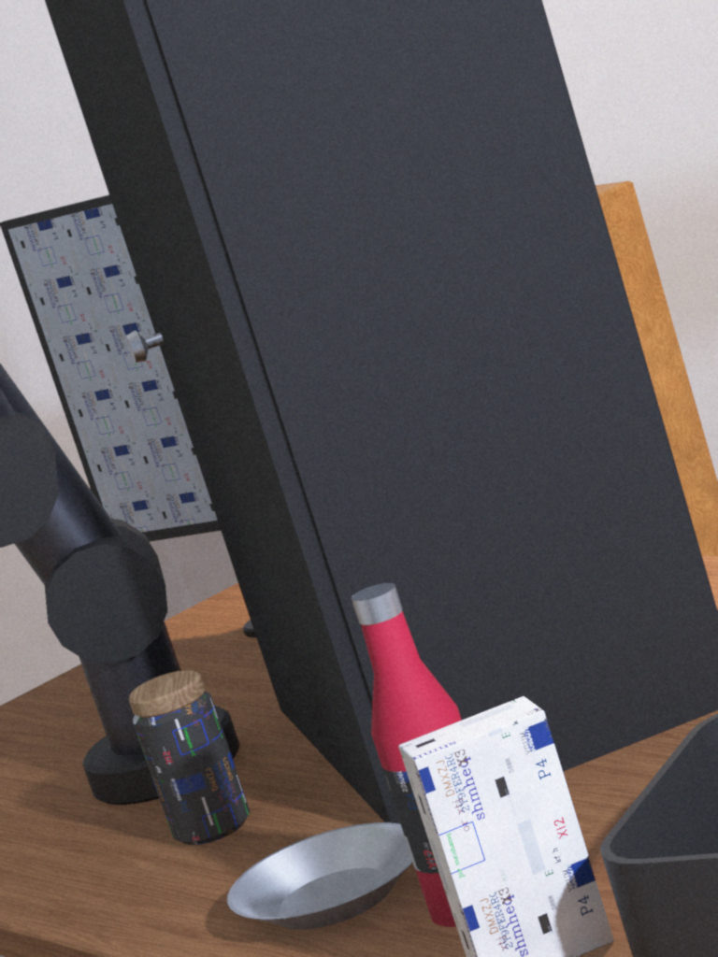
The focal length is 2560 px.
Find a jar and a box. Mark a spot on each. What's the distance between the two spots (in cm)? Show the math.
Jar: at (188, 758), depth: about 198.5 cm
Box: at (507, 835), depth: about 158.4 cm
Offset in the image plane: about 22.4 cm
Depth offset = 198.5 - 158.4 = 40.1 cm
Straight-line distance = sqrt(offset in the image plane^2 + depth offset^2) = sqrt(22.4^2 + 40.1^2) = 45.9 cm
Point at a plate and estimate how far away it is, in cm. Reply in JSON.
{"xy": [323, 877], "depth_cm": 185.5}
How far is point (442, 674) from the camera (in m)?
1.886
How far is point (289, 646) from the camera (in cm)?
207.7
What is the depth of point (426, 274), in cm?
183.7
